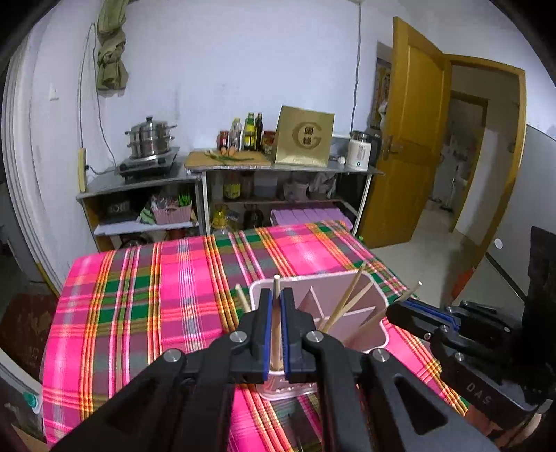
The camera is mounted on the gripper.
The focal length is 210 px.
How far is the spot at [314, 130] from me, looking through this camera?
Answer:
That's 99.4 centimetres.
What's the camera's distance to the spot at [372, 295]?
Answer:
23.3 centimetres.
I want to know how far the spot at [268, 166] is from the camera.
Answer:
103.2 centimetres or so.
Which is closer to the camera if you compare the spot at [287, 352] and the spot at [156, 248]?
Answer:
It looks like the spot at [287, 352] is nearer.
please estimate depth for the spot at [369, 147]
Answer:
Roughly 111.7 centimetres.
